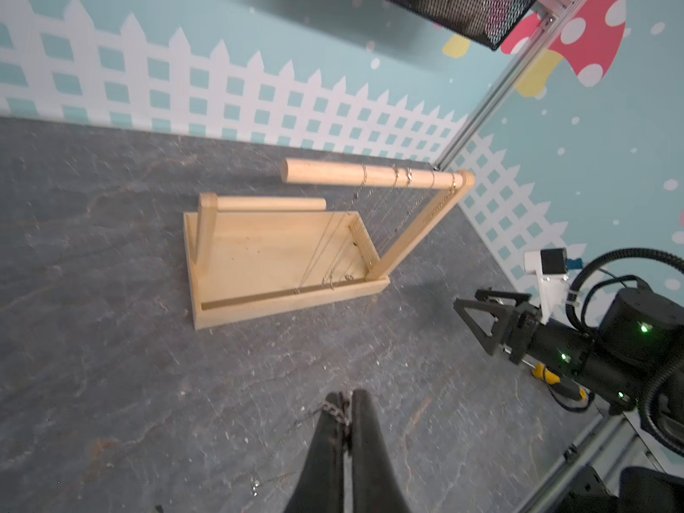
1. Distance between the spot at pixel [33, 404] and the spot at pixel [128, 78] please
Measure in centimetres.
44.4 centimeters or so.
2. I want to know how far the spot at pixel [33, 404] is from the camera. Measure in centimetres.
I'd estimate 27.2 centimeters.
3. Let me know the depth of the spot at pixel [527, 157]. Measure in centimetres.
That's 73.7 centimeters.
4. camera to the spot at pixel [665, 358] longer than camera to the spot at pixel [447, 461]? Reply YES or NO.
NO
